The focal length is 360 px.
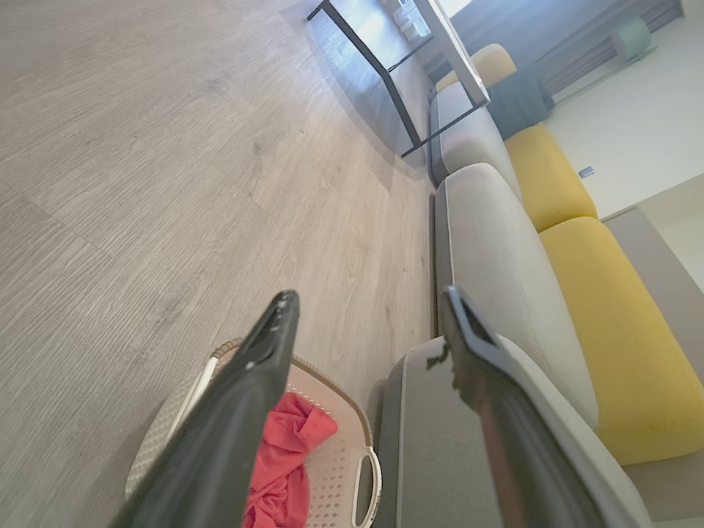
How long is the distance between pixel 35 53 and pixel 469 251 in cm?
123.4

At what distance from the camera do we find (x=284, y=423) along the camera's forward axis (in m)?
0.540

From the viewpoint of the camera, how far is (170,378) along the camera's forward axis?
52.7 cm

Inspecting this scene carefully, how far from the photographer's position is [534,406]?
0.067 metres

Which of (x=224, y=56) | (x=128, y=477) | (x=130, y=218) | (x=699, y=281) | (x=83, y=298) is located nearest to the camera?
(x=128, y=477)

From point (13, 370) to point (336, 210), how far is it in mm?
790

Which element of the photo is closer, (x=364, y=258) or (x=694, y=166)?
(x=364, y=258)

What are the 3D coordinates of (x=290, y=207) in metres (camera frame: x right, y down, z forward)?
(-0.155, -0.144, 0.904)

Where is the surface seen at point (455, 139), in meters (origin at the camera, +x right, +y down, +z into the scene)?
(0.589, -0.711, 1.971)

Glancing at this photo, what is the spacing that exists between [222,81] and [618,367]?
5.400 feet

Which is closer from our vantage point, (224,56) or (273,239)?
(273,239)

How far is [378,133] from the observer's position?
63.68 inches

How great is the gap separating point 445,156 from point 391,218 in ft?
2.752

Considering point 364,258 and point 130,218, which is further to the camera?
point 364,258

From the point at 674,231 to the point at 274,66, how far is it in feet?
8.650

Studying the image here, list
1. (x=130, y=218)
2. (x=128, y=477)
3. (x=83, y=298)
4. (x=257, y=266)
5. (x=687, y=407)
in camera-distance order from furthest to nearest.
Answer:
(x=687, y=407)
(x=257, y=266)
(x=130, y=218)
(x=83, y=298)
(x=128, y=477)

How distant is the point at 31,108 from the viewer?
0.539 m

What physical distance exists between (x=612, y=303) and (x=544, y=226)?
727mm

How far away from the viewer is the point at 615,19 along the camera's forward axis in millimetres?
3087

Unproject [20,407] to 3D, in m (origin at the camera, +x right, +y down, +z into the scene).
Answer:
(-0.355, 0.154, 0.397)

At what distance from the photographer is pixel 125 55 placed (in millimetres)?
711

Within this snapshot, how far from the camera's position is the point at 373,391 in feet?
2.781

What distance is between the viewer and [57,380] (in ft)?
1.416
